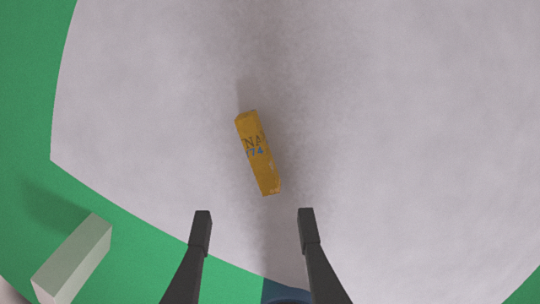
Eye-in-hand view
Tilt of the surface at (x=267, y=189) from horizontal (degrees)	0
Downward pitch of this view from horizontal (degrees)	67
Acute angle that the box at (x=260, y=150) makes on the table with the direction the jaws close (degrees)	73
